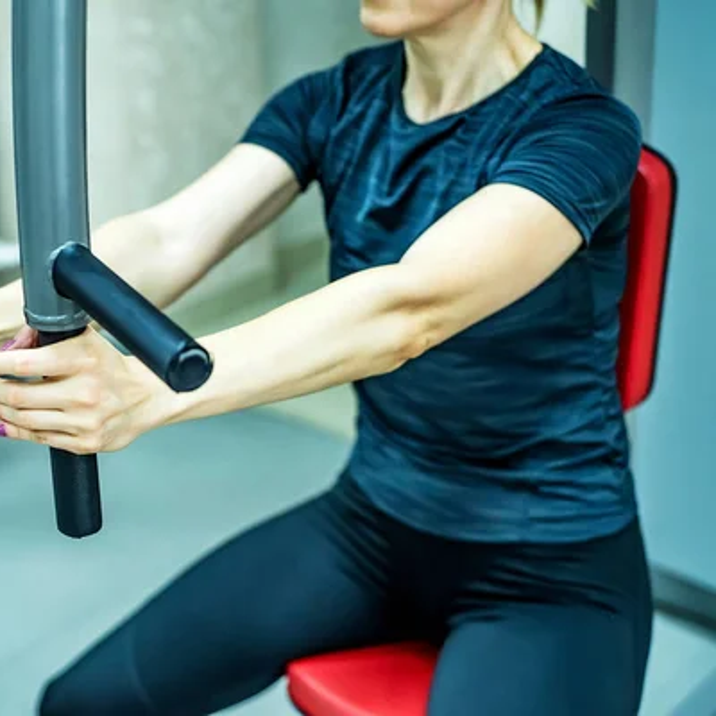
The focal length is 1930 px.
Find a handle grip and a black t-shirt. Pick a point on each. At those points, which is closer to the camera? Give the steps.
Handle grip: at (74, 477), depth ≈ 147.1 cm
Black t-shirt: at (519, 362), depth ≈ 187.9 cm
Comparison: 147.1 < 187.9
Closer: handle grip
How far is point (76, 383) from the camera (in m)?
1.448
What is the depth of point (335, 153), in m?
1.975
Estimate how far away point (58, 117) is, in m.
1.382
